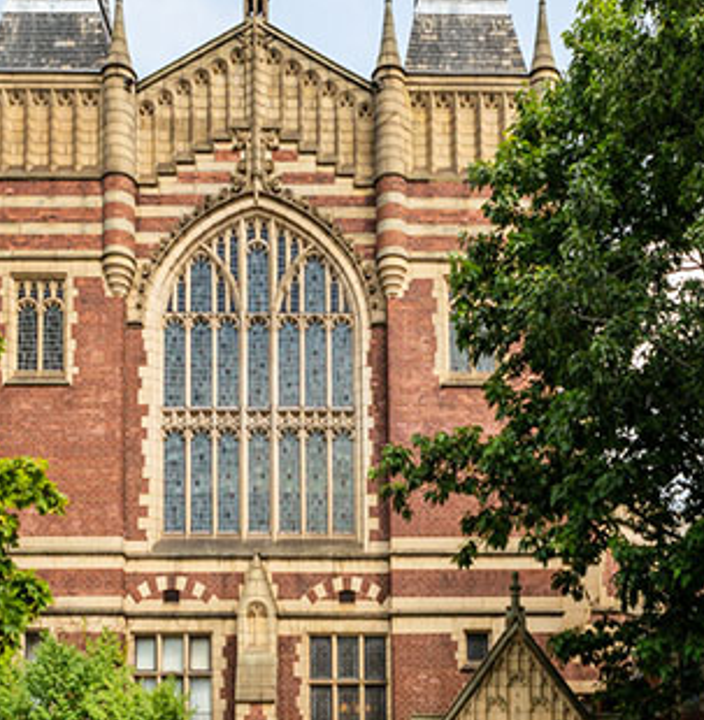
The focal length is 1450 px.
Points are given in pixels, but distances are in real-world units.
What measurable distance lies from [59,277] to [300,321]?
5.22 metres

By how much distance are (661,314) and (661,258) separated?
3.14ft

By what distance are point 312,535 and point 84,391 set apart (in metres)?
5.64

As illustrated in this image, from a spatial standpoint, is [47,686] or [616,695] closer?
[616,695]

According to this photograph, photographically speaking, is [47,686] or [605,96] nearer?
[605,96]

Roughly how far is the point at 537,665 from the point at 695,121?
1030cm

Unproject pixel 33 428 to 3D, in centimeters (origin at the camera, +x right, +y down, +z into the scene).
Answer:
(-657, 140, 3060)

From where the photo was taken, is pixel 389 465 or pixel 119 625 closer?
pixel 389 465

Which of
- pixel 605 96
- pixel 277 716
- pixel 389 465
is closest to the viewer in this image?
pixel 605 96

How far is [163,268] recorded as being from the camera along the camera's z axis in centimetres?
3152

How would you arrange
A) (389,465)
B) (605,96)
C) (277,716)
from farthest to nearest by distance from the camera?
1. (277,716)
2. (389,465)
3. (605,96)

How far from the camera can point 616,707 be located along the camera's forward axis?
20955mm

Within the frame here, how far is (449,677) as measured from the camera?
2951cm

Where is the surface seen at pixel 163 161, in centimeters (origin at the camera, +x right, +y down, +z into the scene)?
(-413, -438, 3200)

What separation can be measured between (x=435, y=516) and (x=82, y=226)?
32.1 ft

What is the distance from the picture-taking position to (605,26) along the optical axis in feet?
61.2

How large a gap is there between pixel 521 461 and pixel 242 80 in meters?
15.4

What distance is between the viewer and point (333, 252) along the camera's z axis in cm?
3156

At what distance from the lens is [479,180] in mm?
21853

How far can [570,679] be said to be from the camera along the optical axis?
2955cm

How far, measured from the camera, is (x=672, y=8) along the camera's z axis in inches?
712

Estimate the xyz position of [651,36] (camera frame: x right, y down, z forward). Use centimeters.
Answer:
(377, -408, 1785)

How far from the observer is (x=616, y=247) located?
58.7 ft
